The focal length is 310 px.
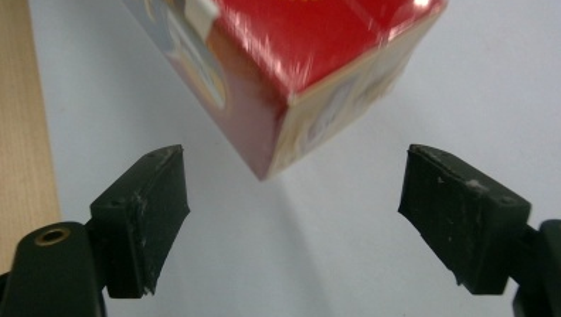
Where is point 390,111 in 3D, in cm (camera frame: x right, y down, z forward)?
(7.8, -3.4, 21.8)

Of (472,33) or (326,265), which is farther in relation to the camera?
(472,33)

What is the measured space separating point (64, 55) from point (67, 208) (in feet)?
0.363

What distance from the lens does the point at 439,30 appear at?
0.821 ft

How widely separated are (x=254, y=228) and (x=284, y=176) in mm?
37

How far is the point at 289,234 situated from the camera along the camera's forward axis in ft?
0.590

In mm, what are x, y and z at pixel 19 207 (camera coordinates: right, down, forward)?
(-161, 30, 187)

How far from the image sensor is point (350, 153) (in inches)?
7.99

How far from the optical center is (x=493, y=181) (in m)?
0.075

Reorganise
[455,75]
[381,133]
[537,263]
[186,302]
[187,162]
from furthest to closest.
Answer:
[455,75], [381,133], [187,162], [186,302], [537,263]

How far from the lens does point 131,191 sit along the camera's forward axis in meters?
0.069

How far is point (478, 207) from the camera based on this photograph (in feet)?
0.231

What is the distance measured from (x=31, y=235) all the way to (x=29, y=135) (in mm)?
182

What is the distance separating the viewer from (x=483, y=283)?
0.072 m

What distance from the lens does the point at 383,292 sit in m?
0.174

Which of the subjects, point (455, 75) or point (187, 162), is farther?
point (455, 75)

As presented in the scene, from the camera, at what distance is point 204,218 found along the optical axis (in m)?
0.178

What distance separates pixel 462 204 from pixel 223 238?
131mm

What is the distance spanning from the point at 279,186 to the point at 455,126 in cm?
13.4

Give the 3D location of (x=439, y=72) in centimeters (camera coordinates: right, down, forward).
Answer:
(12.2, -6.6, 23.5)

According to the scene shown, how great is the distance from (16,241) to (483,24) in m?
0.374

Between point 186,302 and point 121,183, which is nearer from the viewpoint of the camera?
point 121,183

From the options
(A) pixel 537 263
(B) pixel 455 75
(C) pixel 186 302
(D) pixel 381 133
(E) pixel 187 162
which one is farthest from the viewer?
(B) pixel 455 75
